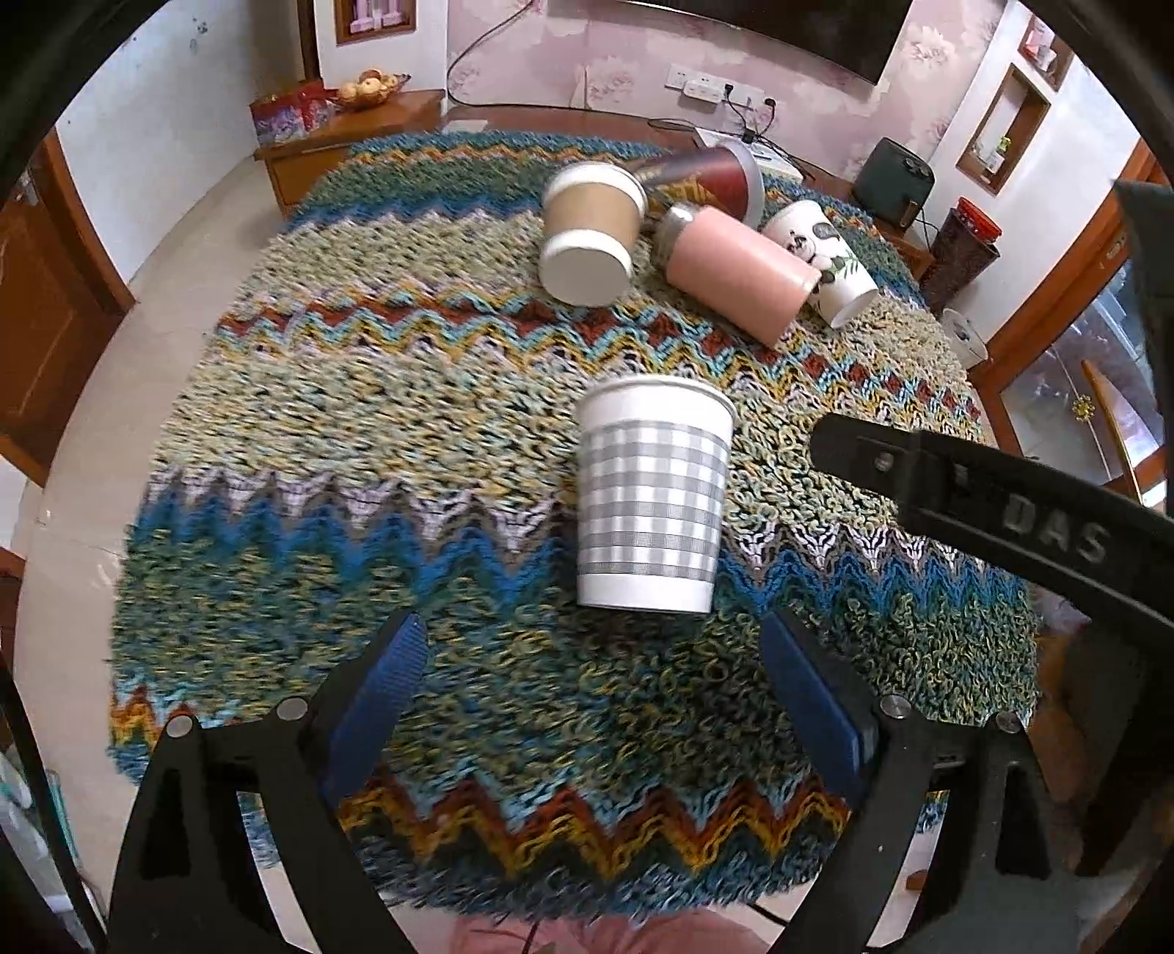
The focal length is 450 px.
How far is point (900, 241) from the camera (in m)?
1.084
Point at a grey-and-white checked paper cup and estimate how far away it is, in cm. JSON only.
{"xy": [654, 442], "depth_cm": 16.2}
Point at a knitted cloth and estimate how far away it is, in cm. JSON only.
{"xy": [368, 442], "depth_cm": 21.8}
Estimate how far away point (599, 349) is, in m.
0.257
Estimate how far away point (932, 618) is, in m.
0.212
